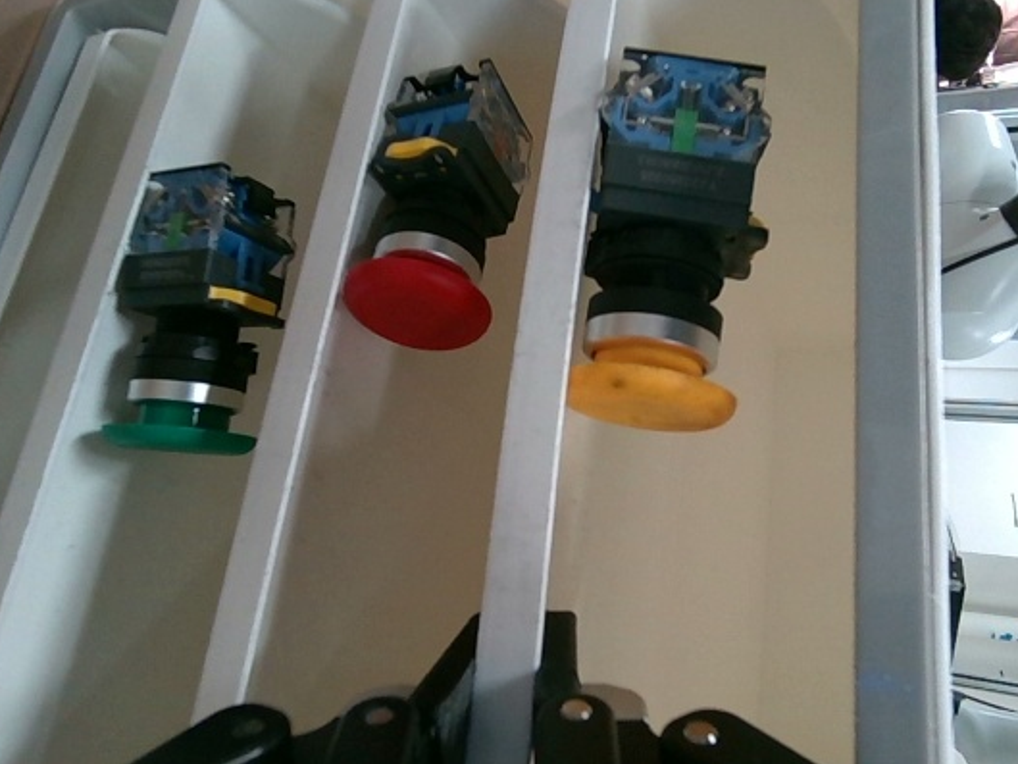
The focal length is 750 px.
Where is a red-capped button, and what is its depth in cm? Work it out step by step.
Pixel: (412, 299)
Edges: (345, 282), (488, 318)
Apparent span = √((488 - 345)² + (318 - 282)²) = 147 px
True span ≈ 3.7 cm
Distance = focal length · true span / apparent span = 750 · 3.7 / 147 = 18.9 cm
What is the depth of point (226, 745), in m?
0.11
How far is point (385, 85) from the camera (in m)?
0.20
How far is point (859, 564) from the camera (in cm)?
11.0
